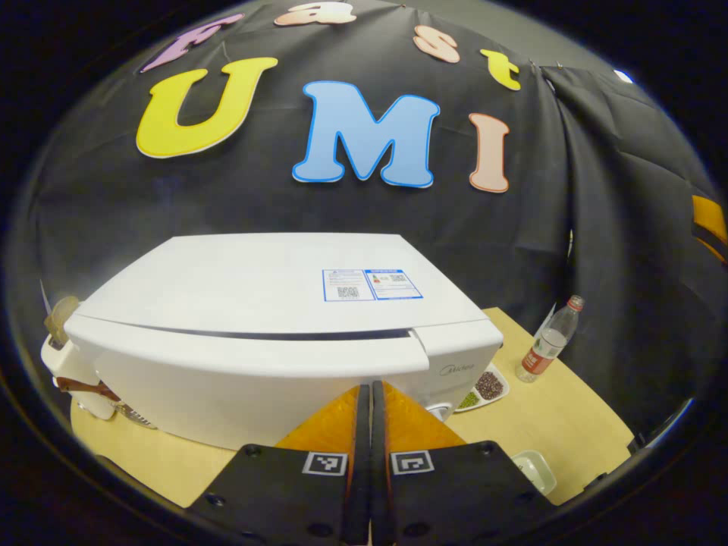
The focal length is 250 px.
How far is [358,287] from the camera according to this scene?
0.23 metres

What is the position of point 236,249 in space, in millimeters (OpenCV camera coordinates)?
(-171, -37, 294)

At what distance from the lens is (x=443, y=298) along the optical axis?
21.6cm

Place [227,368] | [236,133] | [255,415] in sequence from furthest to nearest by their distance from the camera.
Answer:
1. [236,133]
2. [255,415]
3. [227,368]

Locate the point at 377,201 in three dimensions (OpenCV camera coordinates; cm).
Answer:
(3.2, -19.8, 56.5)

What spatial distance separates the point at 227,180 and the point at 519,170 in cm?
83.8

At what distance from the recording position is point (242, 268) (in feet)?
0.79

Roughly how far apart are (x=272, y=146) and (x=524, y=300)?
99.1 cm

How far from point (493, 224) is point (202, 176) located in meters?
0.79

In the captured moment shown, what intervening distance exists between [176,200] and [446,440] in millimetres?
620

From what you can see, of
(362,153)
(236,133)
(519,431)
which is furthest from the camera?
(362,153)

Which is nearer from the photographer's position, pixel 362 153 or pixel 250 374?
pixel 250 374

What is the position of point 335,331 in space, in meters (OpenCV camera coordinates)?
(-0.020, 0.047, 0.164)

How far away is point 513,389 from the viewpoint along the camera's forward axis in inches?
14.78

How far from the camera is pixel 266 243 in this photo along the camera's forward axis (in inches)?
12.63

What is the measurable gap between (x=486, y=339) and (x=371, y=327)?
0.09 meters

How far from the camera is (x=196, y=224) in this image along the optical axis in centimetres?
45.0

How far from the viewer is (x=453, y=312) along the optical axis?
0.638 ft

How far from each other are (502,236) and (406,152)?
0.43 m

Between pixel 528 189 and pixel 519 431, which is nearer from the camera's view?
pixel 519 431

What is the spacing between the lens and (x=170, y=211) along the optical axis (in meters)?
0.41

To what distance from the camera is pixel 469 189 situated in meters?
0.61

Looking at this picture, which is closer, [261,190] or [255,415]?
[255,415]
